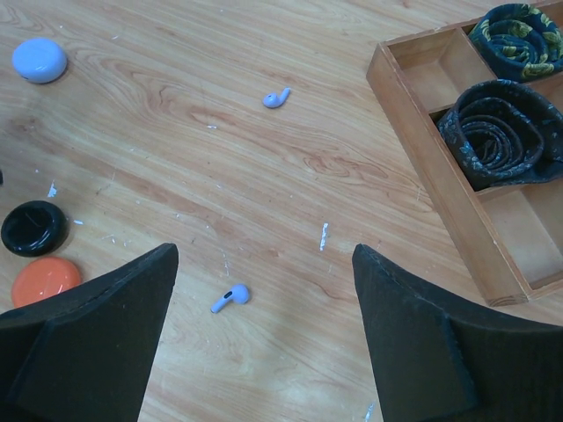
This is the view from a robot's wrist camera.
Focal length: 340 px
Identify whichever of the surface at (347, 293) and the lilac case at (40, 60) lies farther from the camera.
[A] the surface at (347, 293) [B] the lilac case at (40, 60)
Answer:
[B]
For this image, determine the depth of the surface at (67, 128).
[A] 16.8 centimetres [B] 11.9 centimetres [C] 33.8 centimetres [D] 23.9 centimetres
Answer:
[C]
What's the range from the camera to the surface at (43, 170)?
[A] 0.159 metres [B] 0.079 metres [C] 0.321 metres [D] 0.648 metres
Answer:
[C]
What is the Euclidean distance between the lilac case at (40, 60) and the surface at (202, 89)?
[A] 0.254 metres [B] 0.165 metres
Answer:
[B]
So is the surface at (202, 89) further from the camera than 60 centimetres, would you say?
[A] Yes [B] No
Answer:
[B]
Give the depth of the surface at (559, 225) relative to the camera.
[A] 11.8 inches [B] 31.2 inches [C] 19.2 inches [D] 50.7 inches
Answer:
[A]
